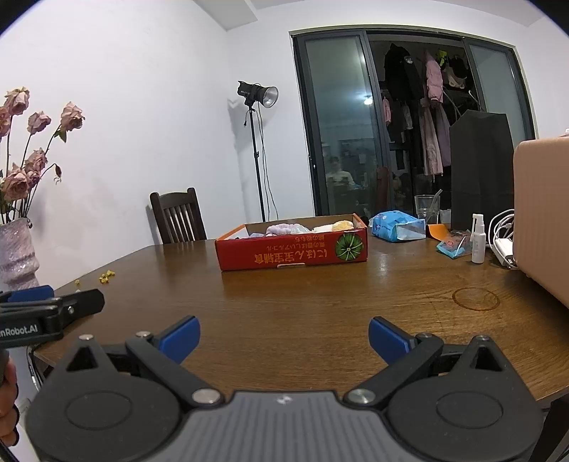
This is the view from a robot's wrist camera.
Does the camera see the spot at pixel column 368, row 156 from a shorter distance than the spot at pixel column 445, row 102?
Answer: Yep
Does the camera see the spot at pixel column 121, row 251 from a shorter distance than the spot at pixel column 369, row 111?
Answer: Yep
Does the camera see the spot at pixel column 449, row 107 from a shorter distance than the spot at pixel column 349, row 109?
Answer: Nope
